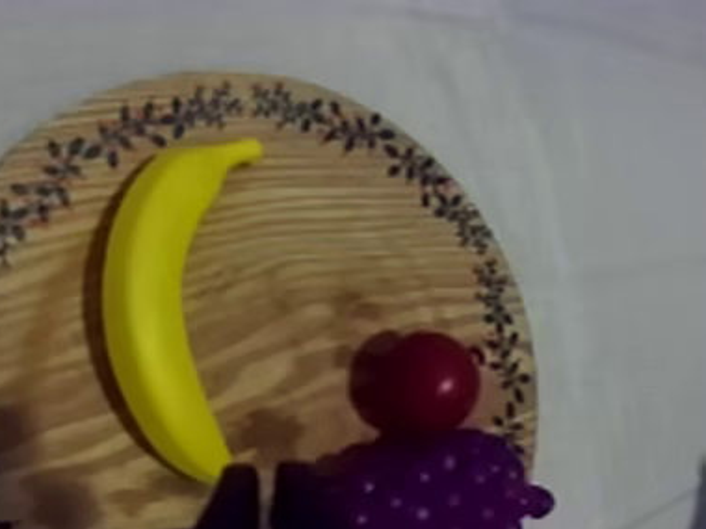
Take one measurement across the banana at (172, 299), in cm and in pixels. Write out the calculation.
Physical span ≈ 13.6 cm
Opposite edges: (157, 452), (188, 147)
Span in pixels = √((188 - 157)² + (452 - 147)²) = 307 px
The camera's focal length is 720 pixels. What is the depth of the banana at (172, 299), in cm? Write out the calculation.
Distance = focal length × physical span / span in pixels = 720 × 13.6 / 307 = 31.9 cm
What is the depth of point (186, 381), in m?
0.301
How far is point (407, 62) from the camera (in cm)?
41.2
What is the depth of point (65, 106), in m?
0.330
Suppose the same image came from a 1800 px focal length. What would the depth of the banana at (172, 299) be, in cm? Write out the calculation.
Distance = focal length × physical span / span in pixels = 1800 × 13.6 / 307 = 79.7 cm
